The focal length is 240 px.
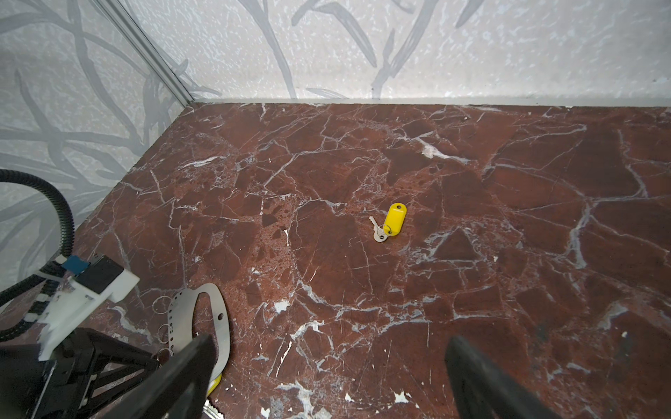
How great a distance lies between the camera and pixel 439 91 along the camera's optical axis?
426mm

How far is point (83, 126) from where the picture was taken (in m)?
0.556

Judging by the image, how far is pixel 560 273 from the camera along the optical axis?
23.5 centimetres

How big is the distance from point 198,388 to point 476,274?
0.269m

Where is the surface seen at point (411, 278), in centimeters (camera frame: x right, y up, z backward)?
(9.7, -7.3, -27.2)

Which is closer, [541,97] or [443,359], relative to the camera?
[443,359]

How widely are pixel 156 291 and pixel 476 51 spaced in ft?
1.981

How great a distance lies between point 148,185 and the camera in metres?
0.529

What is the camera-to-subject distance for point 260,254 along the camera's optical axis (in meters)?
0.348

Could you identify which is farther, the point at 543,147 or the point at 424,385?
the point at 543,147

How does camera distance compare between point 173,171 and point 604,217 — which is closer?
point 604,217

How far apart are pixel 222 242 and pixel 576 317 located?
43.1 centimetres

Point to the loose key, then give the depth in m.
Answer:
[395, 219], 0.310 m

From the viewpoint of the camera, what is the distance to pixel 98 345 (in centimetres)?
24.1

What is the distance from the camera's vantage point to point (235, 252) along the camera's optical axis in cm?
36.3

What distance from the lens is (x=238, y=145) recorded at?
0.507 m

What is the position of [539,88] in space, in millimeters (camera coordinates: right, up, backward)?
(329, 178, -364)

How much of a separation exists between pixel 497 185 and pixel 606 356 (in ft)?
0.582
